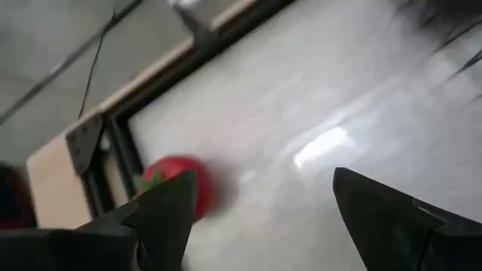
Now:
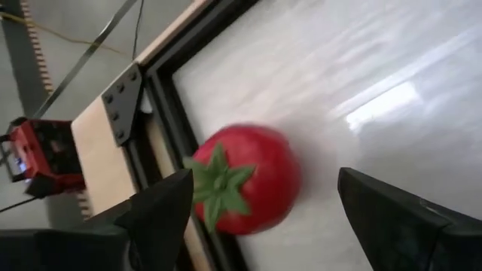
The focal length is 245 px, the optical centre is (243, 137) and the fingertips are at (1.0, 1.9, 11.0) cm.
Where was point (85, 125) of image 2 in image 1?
[43, 159]
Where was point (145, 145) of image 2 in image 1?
[101, 177]
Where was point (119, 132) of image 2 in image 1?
[79, 166]
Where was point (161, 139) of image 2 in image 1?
[117, 171]
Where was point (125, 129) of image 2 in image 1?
[84, 163]
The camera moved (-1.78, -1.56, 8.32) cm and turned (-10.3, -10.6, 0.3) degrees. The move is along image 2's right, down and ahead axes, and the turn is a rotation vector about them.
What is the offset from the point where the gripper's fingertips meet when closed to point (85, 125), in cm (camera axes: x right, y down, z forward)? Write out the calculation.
In image 1: (43, 159)
Lens distortion: small
With the camera's turn undone = (43, 159) rotated by (10.3, 10.6, -0.3) degrees = (109, 116)
Shift in x = 109 - 85 = 24 px
Pixels from centre = 109 - 243 = -134 px
Depth = (focal length × move right - pixels from centre × move ahead) / shift = (245 × (-1.78) - (-134) × 8.32) / 24 = (-436.1 - (-1114.88)) / 24 = 678.78 / 24 = 28.3 cm
Right of the camera ≈ -18.4 cm
Down from the camera ≈ -1.5 cm
From the fingertips = (right, down, depth) - fingertips = (-18.4, -1.5, 28.3) - (1.0, 1.9, 11.0) = (-19.4, -3.4, 17.3) cm
Would the fingertips close on that exact spot? no
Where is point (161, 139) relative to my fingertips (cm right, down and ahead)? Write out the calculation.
In image 1: (117, 171)
Lens distortion: small
With the camera's turn undone = (117, 171) rotated by (10.3, 10.6, -0.3) degrees = (171, 126)
Shift in y = 126 - 139 = -13 px
Pixels from centre = 126 - 137 = -11 px
Depth = (focal length × move down - pixels from centre × move ahead) / shift = (245 × (-1.56) - (-11) × 8.32) / (-13) = (-382.2 - (-91.52)) / (-13) = -290.68 / (-13) = 22.4 cm
Right of the camera = (x - centre x) × depth / focal length = (161 - 243) × 22.4 / 245 = -7.5 cm
Down from the camera = (y - centre y) × depth / focal length = (139 - 137) × 22.4 / 245 = 0.2 cm
From the fingertips = (right, down, depth) - fingertips = (-7.5, 0.2, 22.4) - (1.0, 1.9, 11.0) = (-8.5, -1.7, 11.4) cm
Would the fingertips close on that exact spot? no
